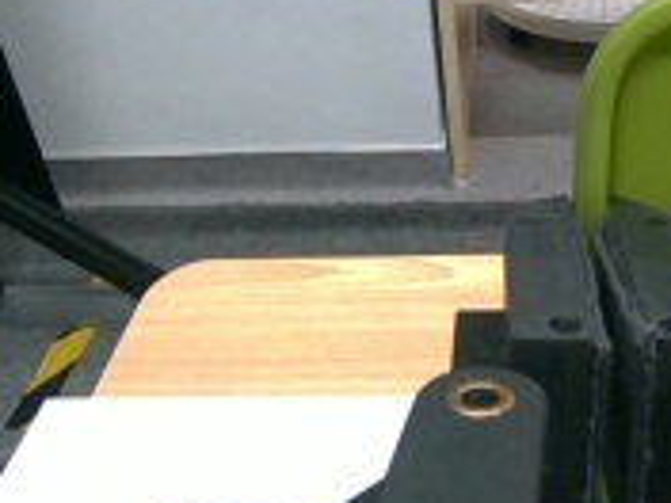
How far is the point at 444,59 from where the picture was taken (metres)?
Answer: 1.33 m
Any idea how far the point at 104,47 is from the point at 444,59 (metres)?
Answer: 0.55 m
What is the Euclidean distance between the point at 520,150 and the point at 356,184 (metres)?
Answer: 0.32 m
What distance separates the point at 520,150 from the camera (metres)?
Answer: 1.54 m
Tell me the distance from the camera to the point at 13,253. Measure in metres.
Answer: 1.51 m
